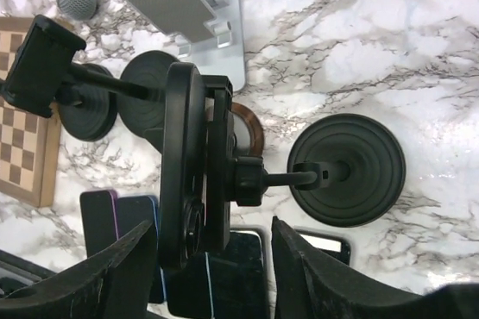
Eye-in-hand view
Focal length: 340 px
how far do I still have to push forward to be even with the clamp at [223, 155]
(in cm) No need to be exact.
Around 4 cm forward.
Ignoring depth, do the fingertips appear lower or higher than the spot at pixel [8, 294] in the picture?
In the picture, the fingertips appear higher than the spot at pixel [8, 294].
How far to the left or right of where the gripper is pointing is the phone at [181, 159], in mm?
Maybe 13 mm to the left.
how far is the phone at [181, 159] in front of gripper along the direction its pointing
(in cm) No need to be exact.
Something like 2 cm.
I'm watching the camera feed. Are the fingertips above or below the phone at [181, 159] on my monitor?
In the image, the fingertips are below the phone at [181, 159].
